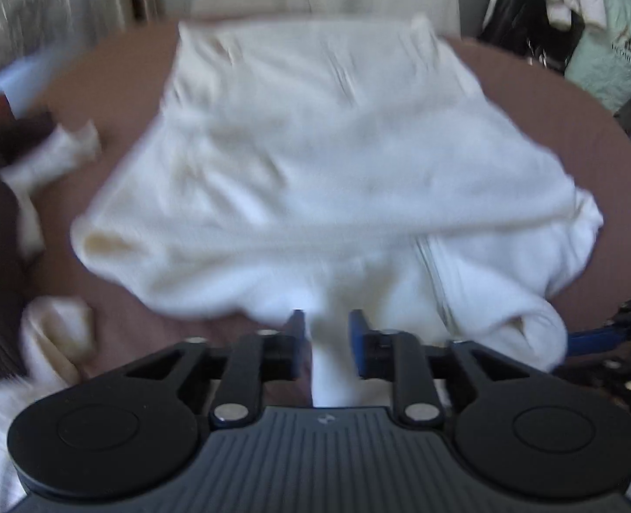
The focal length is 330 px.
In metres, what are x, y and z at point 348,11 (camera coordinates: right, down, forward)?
(0.089, -0.684, 0.734)

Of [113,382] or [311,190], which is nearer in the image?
[113,382]

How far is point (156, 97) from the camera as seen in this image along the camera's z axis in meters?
0.375

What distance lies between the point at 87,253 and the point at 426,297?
24.1cm

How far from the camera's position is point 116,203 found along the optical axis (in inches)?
9.45

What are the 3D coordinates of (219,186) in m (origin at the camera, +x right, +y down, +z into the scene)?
(-0.075, -0.054, 0.247)

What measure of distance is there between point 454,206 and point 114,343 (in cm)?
28.8

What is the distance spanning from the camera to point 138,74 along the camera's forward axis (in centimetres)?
41.1

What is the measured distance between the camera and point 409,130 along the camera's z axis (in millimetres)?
316

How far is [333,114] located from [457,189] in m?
0.149

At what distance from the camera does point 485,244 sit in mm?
243

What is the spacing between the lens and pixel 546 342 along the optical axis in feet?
0.602

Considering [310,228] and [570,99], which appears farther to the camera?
[570,99]

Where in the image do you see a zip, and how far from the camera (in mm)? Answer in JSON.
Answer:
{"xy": [435, 284], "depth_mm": 219}

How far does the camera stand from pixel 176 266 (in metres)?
0.213

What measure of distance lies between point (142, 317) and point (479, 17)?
1.297m

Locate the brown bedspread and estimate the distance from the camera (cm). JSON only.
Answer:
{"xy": [560, 102], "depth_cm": 47.4}

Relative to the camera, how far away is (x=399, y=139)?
30.5cm
